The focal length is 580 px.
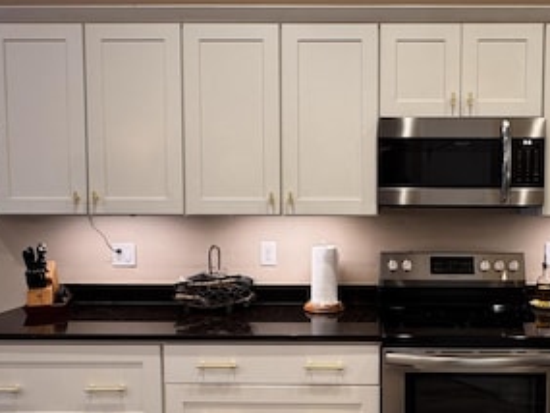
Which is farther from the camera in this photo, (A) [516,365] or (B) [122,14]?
(B) [122,14]

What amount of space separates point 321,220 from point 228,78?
2.83 feet

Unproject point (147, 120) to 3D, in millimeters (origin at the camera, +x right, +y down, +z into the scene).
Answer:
(-590, -409, 2928)

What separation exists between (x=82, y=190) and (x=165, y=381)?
40.9 inches

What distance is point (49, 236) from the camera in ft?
11.0

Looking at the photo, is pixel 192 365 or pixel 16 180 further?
pixel 16 180

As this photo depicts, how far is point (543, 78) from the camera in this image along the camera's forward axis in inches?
102

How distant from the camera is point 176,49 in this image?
2886 mm

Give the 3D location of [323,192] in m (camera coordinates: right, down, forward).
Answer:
(0.25, -0.07, 2.80)

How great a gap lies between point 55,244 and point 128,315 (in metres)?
0.67

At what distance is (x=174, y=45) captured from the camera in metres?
2.89

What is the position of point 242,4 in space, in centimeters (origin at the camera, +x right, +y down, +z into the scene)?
(-14, -102, 304)

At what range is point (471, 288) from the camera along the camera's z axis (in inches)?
109

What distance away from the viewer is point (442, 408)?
2319mm

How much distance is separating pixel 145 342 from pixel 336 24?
169cm

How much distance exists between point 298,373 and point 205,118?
1.28 metres

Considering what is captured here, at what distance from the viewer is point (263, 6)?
276 cm

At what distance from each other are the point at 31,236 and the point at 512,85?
2.65 m

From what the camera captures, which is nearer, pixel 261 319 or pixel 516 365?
pixel 516 365

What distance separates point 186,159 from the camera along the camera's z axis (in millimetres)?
2906

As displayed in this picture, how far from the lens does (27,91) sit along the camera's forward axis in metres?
3.00
